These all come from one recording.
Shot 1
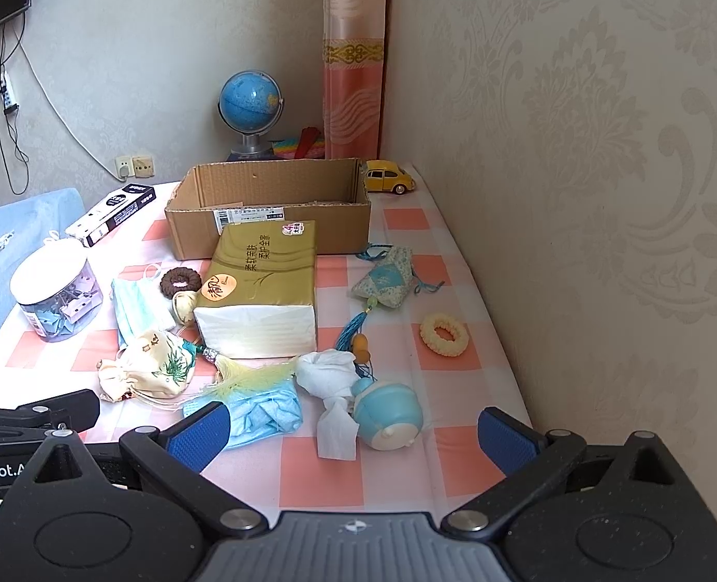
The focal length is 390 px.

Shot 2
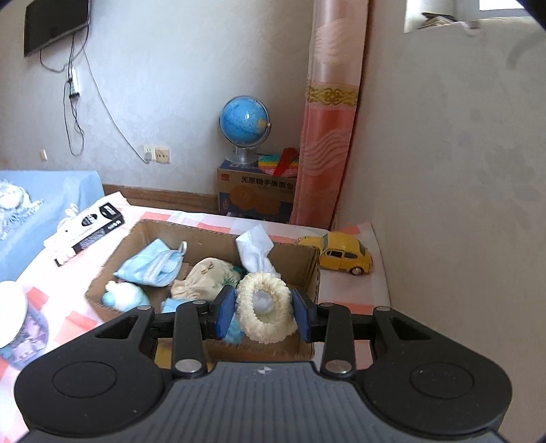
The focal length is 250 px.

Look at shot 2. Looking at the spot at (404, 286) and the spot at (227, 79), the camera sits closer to the spot at (404, 286).
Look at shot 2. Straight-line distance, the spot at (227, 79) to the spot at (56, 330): 109.6 centimetres.
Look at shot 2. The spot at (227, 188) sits 103.1 centimetres from the camera.
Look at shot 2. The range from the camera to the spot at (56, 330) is 22.8 centimetres.
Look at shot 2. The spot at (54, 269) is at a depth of 30.5 centimetres.
